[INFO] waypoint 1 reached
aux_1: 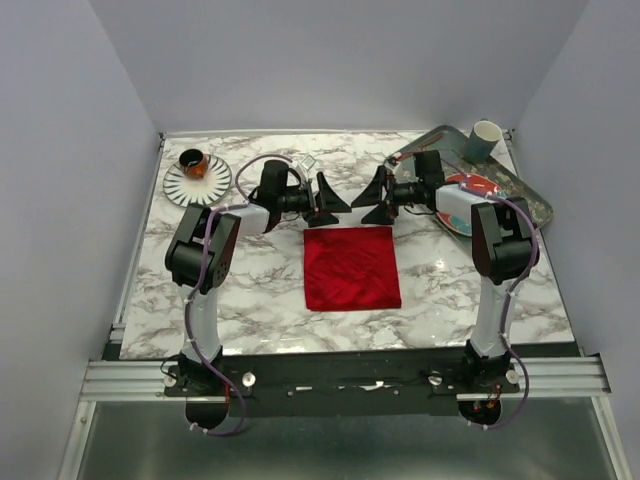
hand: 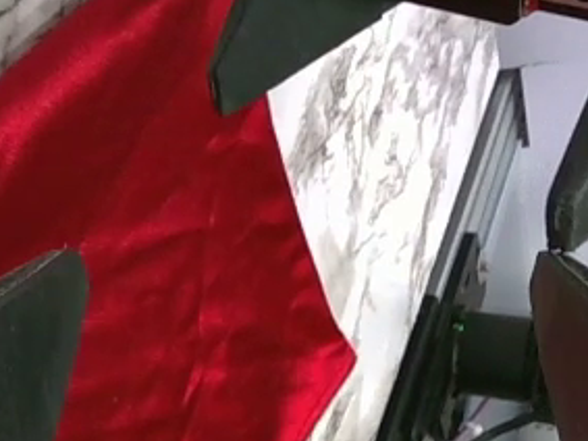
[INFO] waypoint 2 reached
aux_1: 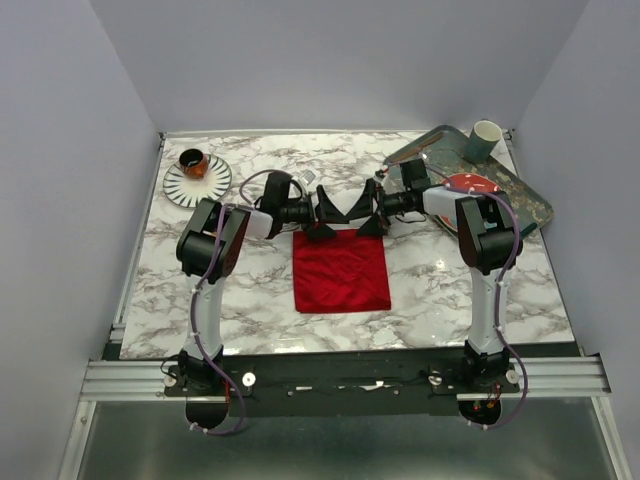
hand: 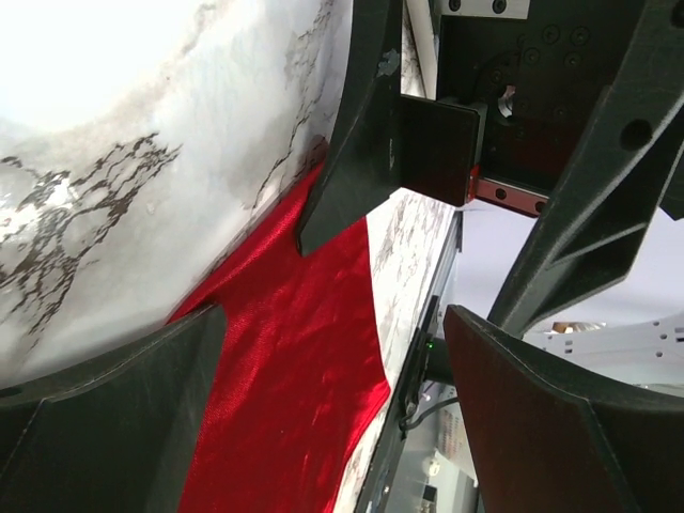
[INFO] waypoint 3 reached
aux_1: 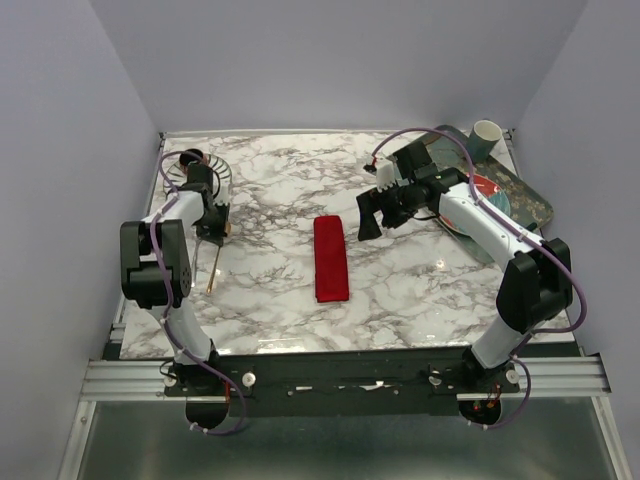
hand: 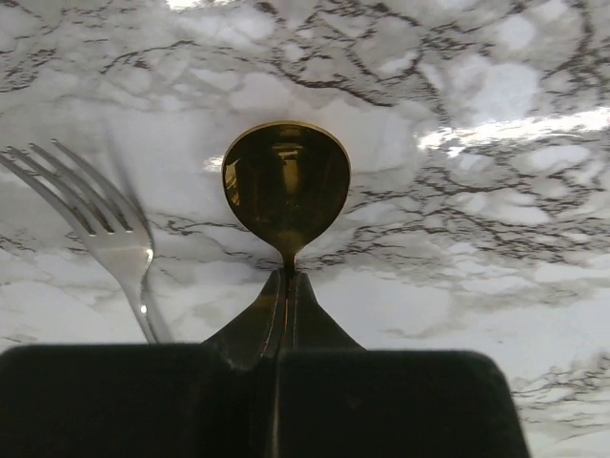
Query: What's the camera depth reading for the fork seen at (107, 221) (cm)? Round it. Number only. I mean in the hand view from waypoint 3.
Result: 14
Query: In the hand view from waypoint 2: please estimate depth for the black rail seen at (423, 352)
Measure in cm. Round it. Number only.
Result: 57
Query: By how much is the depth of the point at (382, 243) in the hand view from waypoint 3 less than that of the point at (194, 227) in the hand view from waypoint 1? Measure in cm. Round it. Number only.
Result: 15
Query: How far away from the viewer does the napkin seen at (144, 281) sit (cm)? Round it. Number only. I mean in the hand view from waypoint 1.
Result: 27
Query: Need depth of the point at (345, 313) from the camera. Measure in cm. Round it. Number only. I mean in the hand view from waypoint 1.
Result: 44
